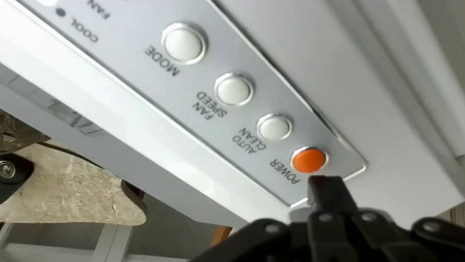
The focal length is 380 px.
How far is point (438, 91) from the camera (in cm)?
16.6
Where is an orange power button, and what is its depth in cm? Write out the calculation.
Location: (308, 159)
Edge pixels: (290, 161), (328, 161)
Size in the image = 328 - 290 = 38 px
True size: about 1.7 cm
Distance from the camera = focal length * true size / size in the image = 380 * 1.7 / 38 = 17.0 cm
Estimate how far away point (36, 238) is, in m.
1.492
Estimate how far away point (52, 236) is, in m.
1.495
